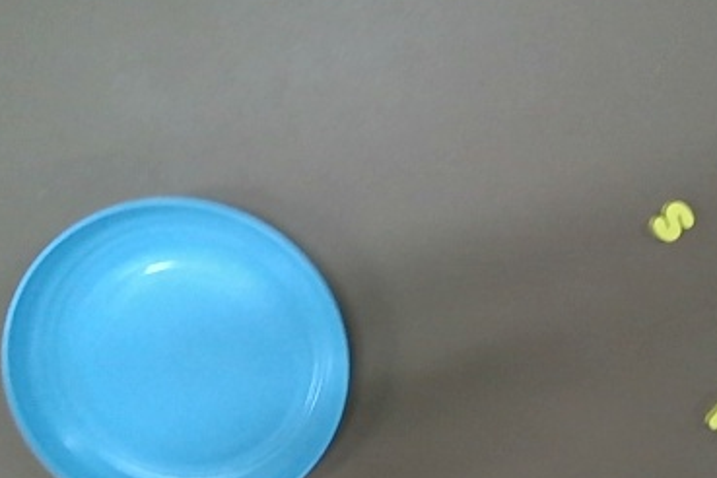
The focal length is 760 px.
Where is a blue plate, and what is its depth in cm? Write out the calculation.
Location: (177, 341)
Endpoints: (2, 362), (348, 362)
Span in pixels = 348 − 2 = 346 px
True span ≈ 19.8 cm
Distance = focal length × true span ÷ span in pixels = 760 × 19.8 ÷ 346 = 43.5 cm
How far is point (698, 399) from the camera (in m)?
0.500
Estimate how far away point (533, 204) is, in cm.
46.2
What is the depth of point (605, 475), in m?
0.505
